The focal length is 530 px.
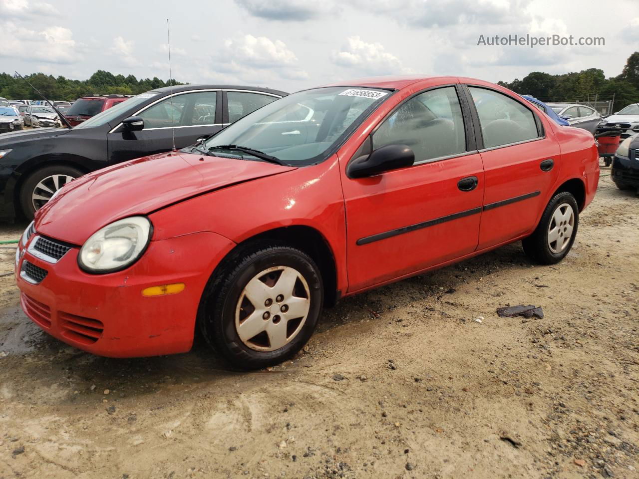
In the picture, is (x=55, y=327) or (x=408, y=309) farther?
(x=408, y=309)

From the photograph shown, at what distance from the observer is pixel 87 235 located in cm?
244

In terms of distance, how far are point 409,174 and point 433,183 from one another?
19 centimetres

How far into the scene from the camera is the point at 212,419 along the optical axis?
2.38m

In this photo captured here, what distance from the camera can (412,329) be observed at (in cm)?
334

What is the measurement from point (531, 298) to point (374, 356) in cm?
152

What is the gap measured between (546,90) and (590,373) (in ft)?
215

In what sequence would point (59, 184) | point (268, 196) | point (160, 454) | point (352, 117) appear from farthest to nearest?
point (59, 184) > point (352, 117) > point (268, 196) > point (160, 454)

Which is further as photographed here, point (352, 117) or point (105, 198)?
point (352, 117)

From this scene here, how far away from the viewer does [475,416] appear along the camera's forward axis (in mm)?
2398

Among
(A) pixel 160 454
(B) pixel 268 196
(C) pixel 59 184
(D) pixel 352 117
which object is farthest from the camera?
(C) pixel 59 184

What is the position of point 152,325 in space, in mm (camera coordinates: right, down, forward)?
(-763, 391, 2408)

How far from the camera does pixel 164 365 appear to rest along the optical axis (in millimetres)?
2875

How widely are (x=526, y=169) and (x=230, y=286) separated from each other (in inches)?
99.4

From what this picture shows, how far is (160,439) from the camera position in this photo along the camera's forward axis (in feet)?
7.35

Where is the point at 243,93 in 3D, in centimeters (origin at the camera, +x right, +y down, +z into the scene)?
(-95, -184, 661)

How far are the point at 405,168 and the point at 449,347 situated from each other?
1094mm

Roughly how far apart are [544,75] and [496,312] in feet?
214

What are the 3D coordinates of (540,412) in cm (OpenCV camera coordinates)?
(102, 80, 243)

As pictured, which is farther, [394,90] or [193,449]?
[394,90]

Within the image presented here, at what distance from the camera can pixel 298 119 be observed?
3.50 m

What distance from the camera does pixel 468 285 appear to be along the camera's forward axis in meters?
4.14

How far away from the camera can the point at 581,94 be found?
52719 millimetres
